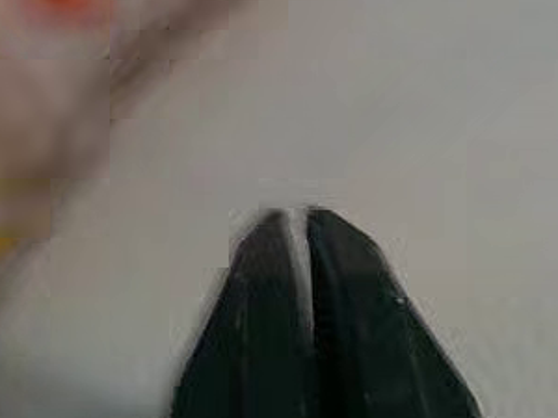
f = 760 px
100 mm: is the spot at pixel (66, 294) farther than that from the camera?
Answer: Yes.
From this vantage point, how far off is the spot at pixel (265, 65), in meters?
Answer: Approx. 0.293 m.
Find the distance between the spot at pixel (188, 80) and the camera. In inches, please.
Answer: Approx. 11.5 in.
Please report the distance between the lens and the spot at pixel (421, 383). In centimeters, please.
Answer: Approx. 7.7 cm.
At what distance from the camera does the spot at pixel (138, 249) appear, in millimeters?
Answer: Approx. 254 mm.
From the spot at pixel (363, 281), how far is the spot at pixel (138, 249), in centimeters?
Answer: Approx. 17.7 cm.
